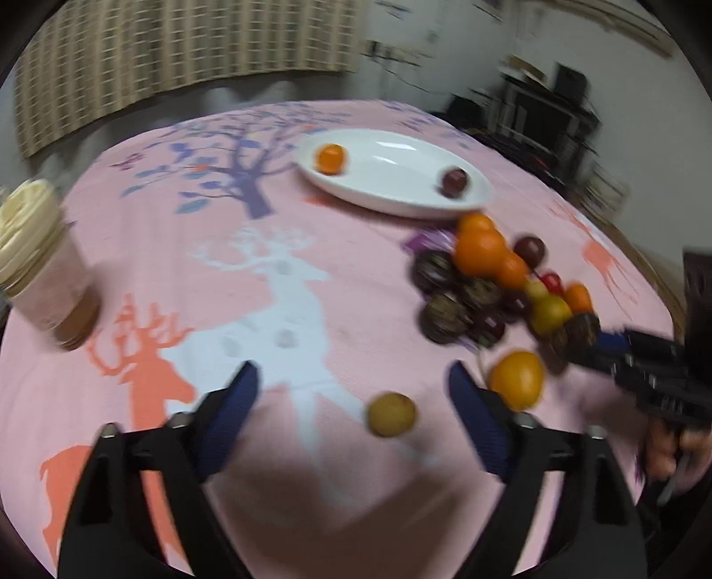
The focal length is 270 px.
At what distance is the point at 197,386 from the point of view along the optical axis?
138 mm

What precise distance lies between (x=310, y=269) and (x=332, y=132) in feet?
0.901

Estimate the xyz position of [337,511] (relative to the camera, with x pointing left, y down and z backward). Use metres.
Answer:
(0.008, 0.109, -0.105)

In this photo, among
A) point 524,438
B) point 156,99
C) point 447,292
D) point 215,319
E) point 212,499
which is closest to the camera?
point 524,438

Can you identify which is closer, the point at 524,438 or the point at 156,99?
the point at 524,438

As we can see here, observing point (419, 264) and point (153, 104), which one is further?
point (153, 104)

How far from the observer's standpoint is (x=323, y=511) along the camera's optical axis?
0.104m

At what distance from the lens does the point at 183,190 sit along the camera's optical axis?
27.8 cm

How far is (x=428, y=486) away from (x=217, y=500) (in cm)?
11.2

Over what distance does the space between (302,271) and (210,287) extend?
7.4cm

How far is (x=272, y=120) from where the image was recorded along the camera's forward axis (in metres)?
0.476

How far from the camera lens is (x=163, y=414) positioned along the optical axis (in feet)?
0.397

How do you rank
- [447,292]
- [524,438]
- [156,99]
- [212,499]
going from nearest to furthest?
[524,438]
[212,499]
[447,292]
[156,99]

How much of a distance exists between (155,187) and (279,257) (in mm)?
240

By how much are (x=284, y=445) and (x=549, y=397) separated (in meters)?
0.184

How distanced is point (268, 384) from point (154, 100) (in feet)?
3.745

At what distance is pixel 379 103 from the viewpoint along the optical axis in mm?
672

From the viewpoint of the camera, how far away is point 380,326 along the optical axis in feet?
0.610

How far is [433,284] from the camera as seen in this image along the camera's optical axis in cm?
20.3

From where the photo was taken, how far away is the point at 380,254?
0.768ft

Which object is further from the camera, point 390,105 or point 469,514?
point 390,105

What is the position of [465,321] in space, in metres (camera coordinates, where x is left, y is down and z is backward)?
(-0.077, 0.019, -0.175)

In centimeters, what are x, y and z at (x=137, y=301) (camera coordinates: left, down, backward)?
(16.8, 0.7, -16.6)

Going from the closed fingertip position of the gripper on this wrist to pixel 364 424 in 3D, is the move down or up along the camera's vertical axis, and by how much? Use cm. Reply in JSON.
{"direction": "down", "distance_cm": 3.8}

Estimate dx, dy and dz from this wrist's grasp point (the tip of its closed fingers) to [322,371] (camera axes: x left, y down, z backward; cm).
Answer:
(1.7, 1.2, -2.8)

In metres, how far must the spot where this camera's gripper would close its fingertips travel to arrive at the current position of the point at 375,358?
0.042

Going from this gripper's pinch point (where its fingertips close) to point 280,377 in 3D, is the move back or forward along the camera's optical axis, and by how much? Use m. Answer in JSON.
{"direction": "forward", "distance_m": 0.022}
